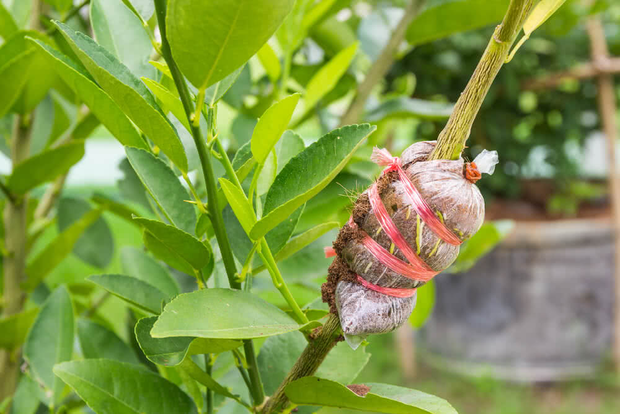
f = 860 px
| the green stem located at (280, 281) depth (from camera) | 47.0 cm |
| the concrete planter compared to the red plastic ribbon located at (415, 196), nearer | the red plastic ribbon |
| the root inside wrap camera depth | 43.7 cm |
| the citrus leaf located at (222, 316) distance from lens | 43.1 cm |
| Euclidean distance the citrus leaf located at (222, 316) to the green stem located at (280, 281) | 5.0 cm |
